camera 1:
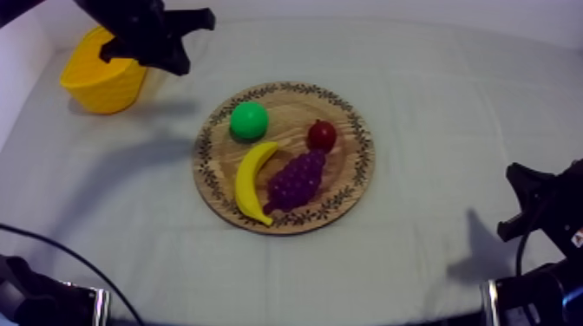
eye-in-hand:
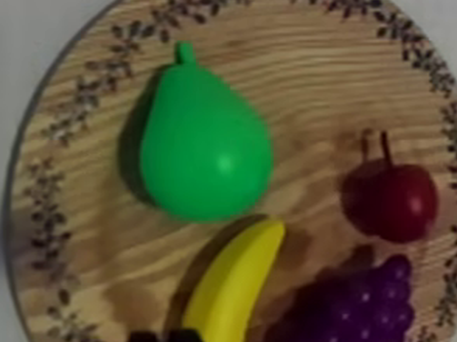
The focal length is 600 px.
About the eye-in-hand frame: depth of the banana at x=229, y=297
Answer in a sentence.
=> The image puts the banana at x=229, y=297 at a depth of 0.333m.
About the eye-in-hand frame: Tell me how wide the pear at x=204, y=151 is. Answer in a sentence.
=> A gripper closing on the pear at x=204, y=151 needs an opening of about 0.068m.
